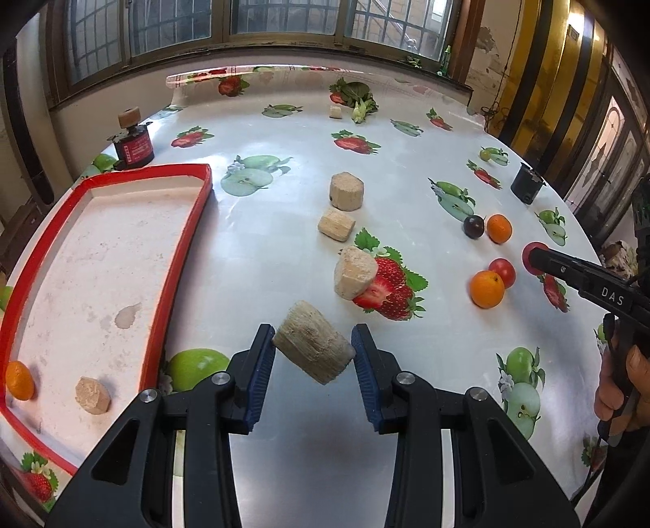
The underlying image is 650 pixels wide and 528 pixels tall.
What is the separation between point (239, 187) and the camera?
0.862ft

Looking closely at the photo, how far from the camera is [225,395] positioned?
0.233 feet

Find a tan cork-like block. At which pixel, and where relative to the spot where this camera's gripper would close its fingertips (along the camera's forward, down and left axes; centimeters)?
(312,353), offset (-2.8, 0.2, 0.0)

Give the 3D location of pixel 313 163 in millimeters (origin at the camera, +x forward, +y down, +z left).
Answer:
(305, -134, -1)

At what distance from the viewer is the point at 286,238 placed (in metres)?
0.221

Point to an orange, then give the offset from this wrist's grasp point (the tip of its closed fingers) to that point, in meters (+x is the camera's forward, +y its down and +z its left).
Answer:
[486,289], offset (0.049, -0.014, -0.153)

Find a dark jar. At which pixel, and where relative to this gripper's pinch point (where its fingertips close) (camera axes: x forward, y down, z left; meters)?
(133,143), offset (0.124, -0.208, 0.251)

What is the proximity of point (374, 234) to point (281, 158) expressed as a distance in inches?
6.58

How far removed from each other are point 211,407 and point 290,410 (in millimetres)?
88

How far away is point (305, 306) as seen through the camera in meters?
0.113

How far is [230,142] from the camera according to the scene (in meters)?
0.332

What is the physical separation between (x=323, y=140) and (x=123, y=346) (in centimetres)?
36.8

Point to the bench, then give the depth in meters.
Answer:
[284, 243], 0.217 meters

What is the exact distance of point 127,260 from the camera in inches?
7.29

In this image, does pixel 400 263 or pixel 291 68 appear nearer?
pixel 400 263

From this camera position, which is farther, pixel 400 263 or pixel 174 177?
pixel 174 177

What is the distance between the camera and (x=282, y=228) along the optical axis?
22.8cm

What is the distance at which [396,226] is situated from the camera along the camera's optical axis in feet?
0.807

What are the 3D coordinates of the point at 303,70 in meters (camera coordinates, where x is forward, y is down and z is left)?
(0.452, -0.456, 0.020)

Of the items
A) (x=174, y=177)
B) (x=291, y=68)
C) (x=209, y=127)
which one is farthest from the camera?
(x=291, y=68)

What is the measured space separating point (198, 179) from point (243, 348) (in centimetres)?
19.4
